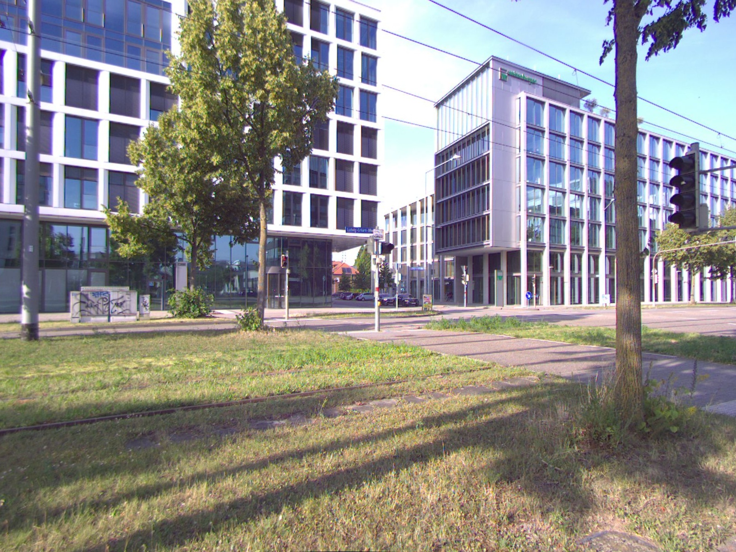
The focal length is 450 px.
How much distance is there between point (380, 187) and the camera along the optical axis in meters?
44.3

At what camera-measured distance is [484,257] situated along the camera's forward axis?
6267 cm

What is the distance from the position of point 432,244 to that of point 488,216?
14.3m

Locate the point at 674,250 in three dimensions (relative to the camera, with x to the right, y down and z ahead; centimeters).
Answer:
(3388, -273, 5184)

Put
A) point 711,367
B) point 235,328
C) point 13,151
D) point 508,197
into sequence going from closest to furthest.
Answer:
point 711,367 < point 235,328 < point 13,151 < point 508,197

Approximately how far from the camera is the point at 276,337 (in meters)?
11.9

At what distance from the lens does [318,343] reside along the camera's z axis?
33.7ft

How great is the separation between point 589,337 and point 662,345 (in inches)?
65.5

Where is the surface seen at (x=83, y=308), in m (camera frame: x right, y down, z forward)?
(-12.93, 1.43, 20.03)

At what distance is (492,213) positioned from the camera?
5390cm

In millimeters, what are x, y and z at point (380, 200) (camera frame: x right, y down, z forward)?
(1178, -7061, 44257)

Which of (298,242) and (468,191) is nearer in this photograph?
(298,242)

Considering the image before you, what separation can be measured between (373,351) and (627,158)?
18.7ft

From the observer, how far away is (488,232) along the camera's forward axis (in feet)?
176

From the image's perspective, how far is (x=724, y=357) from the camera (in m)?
8.95

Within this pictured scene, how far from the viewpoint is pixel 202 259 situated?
25.4m

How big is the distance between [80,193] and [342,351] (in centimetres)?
3061

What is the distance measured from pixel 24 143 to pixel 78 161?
2394 centimetres

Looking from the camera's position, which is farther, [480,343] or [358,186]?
[358,186]

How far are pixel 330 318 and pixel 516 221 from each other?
134 ft

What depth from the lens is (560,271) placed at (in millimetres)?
59790

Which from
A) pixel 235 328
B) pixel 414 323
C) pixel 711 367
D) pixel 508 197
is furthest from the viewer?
pixel 508 197

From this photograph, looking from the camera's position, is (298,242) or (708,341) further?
(298,242)
